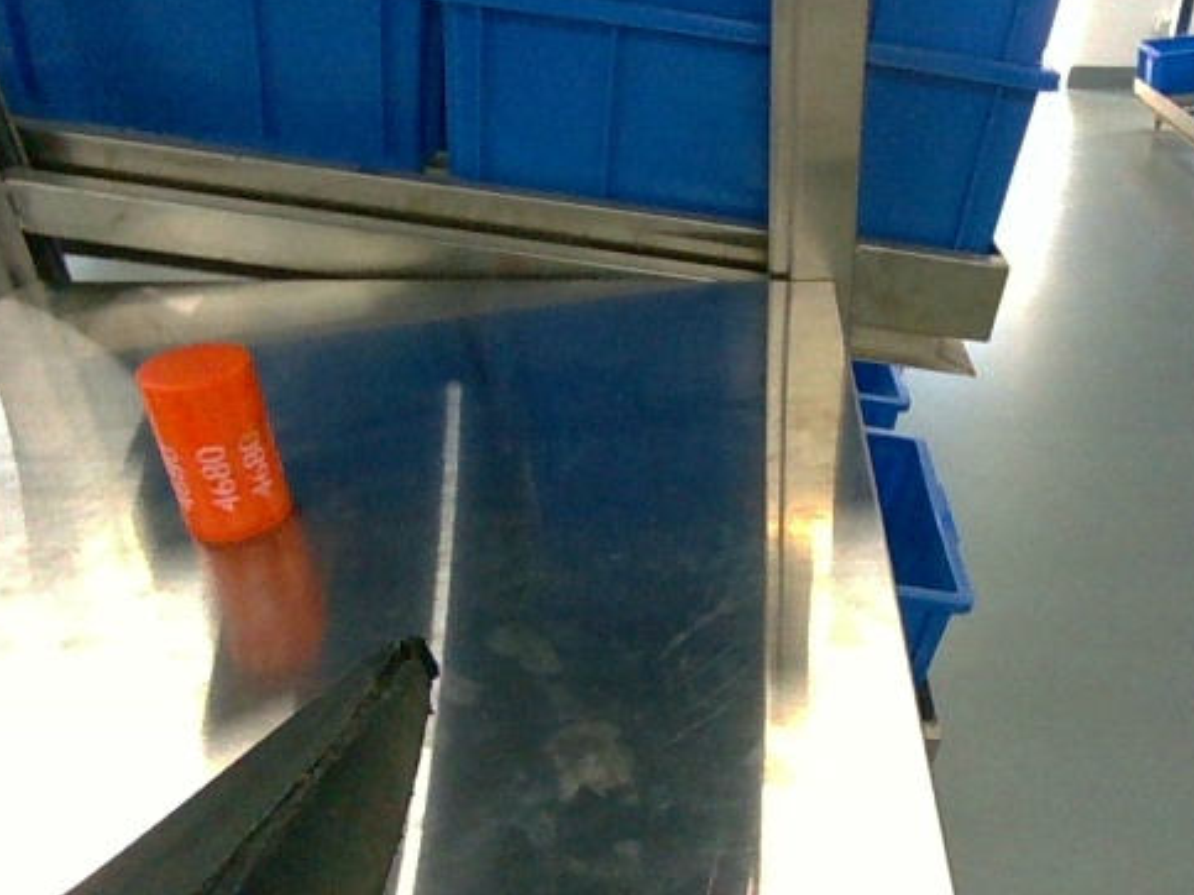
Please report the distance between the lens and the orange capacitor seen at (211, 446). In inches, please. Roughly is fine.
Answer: 17in.
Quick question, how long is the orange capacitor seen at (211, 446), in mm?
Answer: 93mm.
